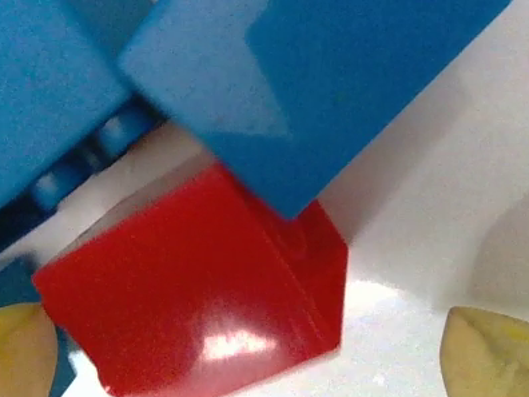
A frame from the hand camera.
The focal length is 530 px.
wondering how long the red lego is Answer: 4.7 cm
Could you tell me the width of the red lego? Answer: 3.1 cm
